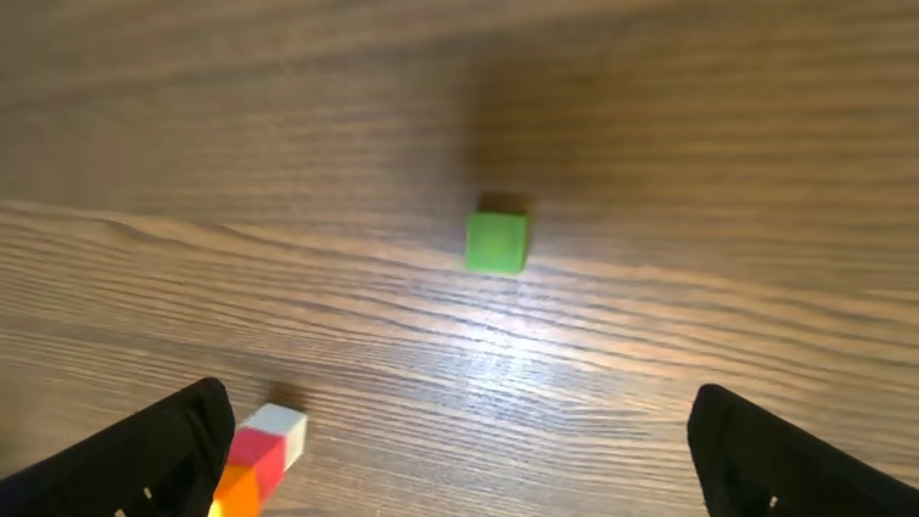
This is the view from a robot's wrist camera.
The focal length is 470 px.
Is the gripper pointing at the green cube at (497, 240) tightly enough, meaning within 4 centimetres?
yes
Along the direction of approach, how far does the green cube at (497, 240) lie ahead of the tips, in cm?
12.6 centimetres
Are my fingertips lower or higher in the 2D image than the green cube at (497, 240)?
lower
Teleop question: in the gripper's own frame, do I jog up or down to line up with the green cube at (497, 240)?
down
